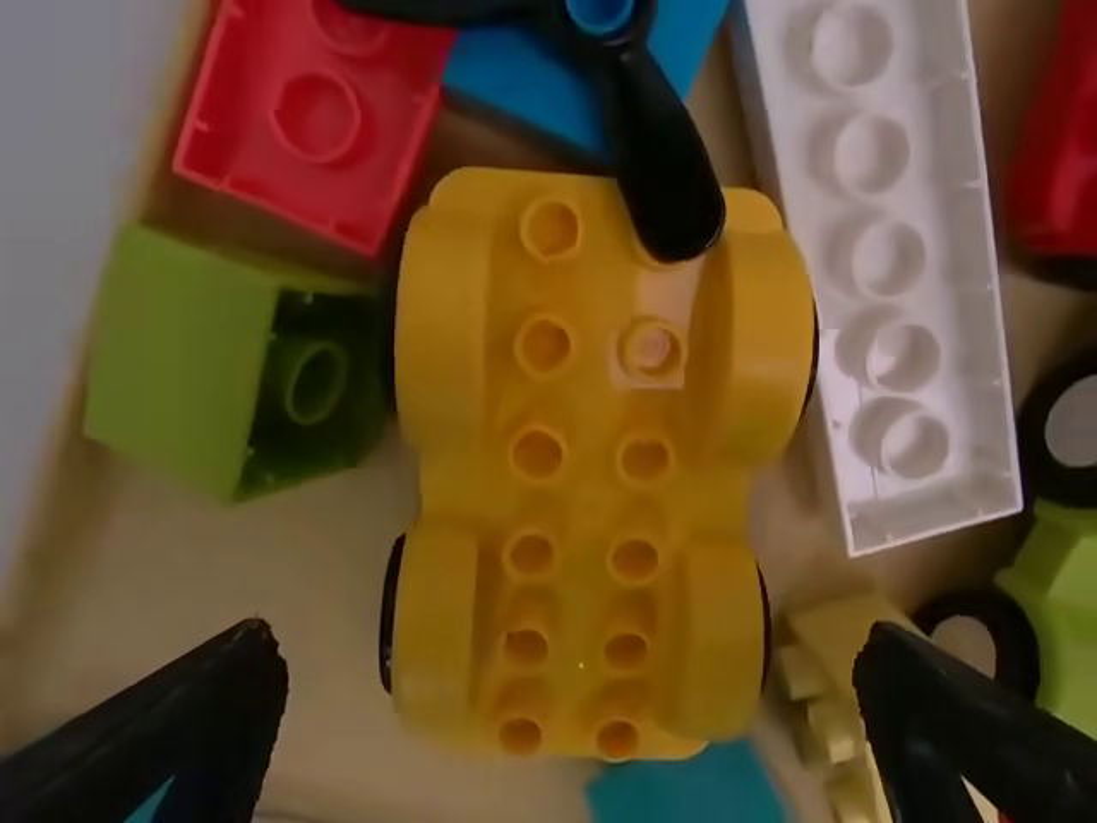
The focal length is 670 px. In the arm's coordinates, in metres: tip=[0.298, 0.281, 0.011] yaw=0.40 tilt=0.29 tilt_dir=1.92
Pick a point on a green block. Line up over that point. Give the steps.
Green block: at (187, 359)
Where the gripper would land: (565, 617)
Gap right in the picture ≈ -0.052 m
Gap up in the picture ≈ 0.043 m
Picture right, in the arm's axes = (cos(yaw), sin(yaw)) = (cos(0.40), sin(0.40)) = (0.921, 0.389)
Picture up, in the arm's axes = (-sin(yaw), cos(yaw)) = (-0.389, 0.921)
Move = gap right · picture right + gap up · picture up = -0.052 · (0.921, 0.389) + 0.043 · (-0.389, 0.921) = (-0.065, 0.019) m
Target = tip + move = (0.298, 0.281) + (-0.065, 0.019) = (0.233, 0.300) m
Distance to move = √((-0.065)² + 0.019²) = 0.068 m
Lined up before moving (within 0.02 m)? 0.068 ≥ 0.02, so no
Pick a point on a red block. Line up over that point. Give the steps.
Red block: at (317, 114)
Where the gripper would land: (565, 617)
Gap right in the picture ≈ -0.037 m
Gap up in the picture ≈ 0.079 m
Picture right, in the arm's axes = (cos(yaw), sin(yaw)) = (cos(0.40), sin(0.40)) = (0.921, 0.389)
Picture up, in the arm's axes = (-sin(yaw), cos(yaw)) = (-0.389, 0.921)
Move = gap right · picture right + gap up · picture up = -0.037 · (0.921, 0.389) + 0.079 · (-0.389, 0.921) = (-0.065, 0.058) m
Target = tip + move = (0.298, 0.281) + (-0.065, 0.058) = (0.233, 0.339) m
Distance to move = √((-0.065)² + 0.058²) = 0.087 m
Lined up before moving (within 0.02 m)? 0.087 ≥ 0.02, so no
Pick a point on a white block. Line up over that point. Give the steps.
White block: at (883, 258)
Where the gripper would land: (565, 617)
Gap right in the picture ≈ 0.053 m
Gap up in the picture ≈ 0.057 m
Picture right, in the arm's axes = (cos(yaw), sin(yaw)) = (cos(0.40), sin(0.40)) = (0.921, 0.389)
Picture up, in the arm's axes = (-sin(yaw), cos(yaw)) = (-0.389, 0.921)
Move = gap right · picture right + gap up · picture up = 0.053 · (0.921, 0.389) + 0.057 · (-0.389, 0.921) = (0.027, 0.073) m
Target = tip + move = (0.298, 0.281) + (0.027, 0.073) = (0.325, 0.354) m
Distance to move = √(0.027² + 0.073²) = 0.078 m
Lined up before moving (within 0.02 m)? 0.078 ≥ 0.02, so no
